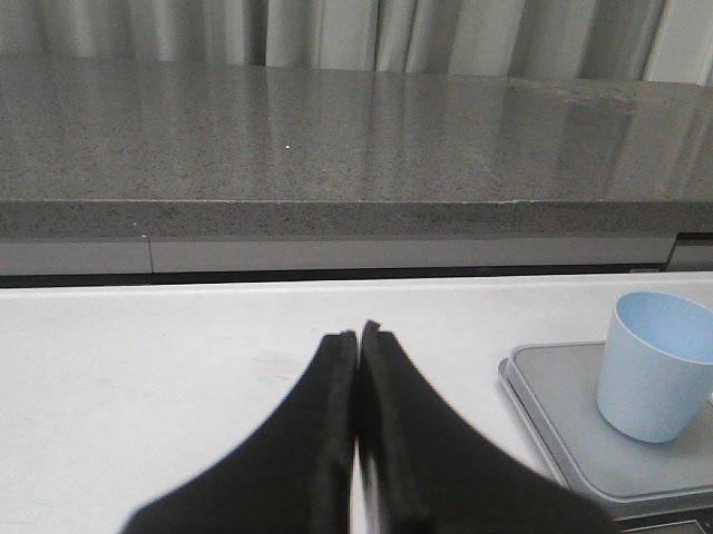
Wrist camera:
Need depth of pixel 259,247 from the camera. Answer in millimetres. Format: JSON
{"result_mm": 567}
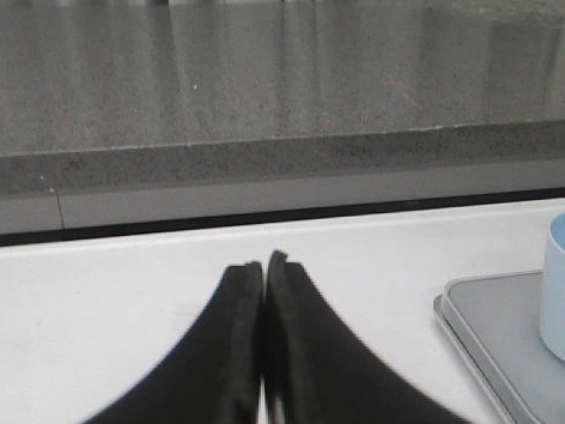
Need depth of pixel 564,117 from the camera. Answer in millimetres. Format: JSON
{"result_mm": 608}
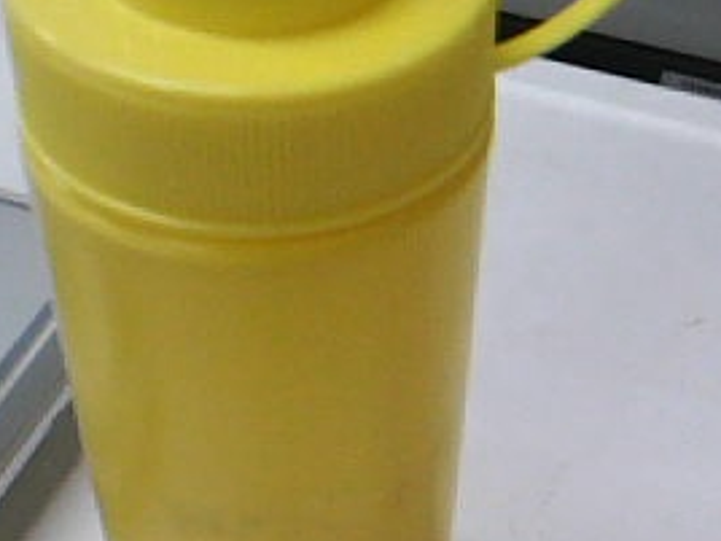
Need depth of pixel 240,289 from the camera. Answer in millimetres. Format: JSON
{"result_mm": 155}
